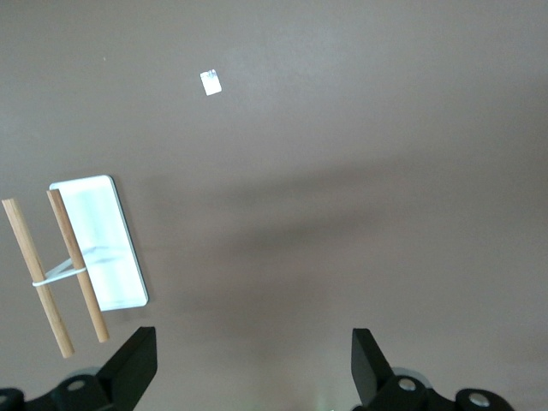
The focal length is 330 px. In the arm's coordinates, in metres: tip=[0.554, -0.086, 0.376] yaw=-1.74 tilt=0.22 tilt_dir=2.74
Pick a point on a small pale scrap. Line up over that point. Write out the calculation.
Small pale scrap: pixel (210, 79)
Spot straight below the gripper: (282, 175)
Gap right in the picture: about -0.106 m
Gap up in the picture: about 0.147 m
Picture right, in the arm's axes = (cos(yaw), sin(yaw)) = (cos(-1.74), sin(-1.74)) = (-0.168, -0.986)
Picture up, in the arm's axes = (-sin(yaw), cos(yaw)) = (0.986, -0.168)
Move = gap right * picture right + gap up * picture up = -0.106 * (-0.168, -0.986) + 0.147 * (0.986, -0.168) = (0.163, 0.080) m
Goal = tip + move = (0.554, -0.086) + (0.163, 0.080) = (0.717, -0.006) m
Length of the move = sqrt(0.163^2 + 0.080^2) = 0.182 m
Lined up to begin with (within 0.02 m)? 0.182 >= 0.02, so no
